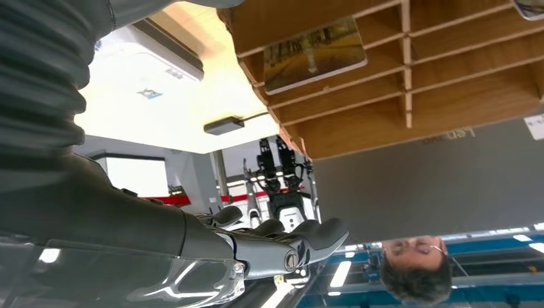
Operator: depth of the picture-printed card near (314, 54)
Robot: The range from the camera to the picture-printed card near (314, 54) is 14.9 cm.
Operator: depth of pixel (373, 34)
Robot: The range from the camera to pixel (373, 34) is 16.8 cm.
Operator: depth of pixel (506, 199)
Robot: The range from the camera to pixel (506, 199) is 31.0 cm.
Operator: depth of pixel (338, 65)
Robot: The range from the camera to pixel (338, 65) is 13.8 cm.
Operator: depth of pixel (431, 43)
Robot: The range from the camera to pixel (431, 43) is 17.9 cm.
Operator: depth of pixel (280, 177)
Robot: The range from the camera to pixel (280, 177) is 251.6 cm.
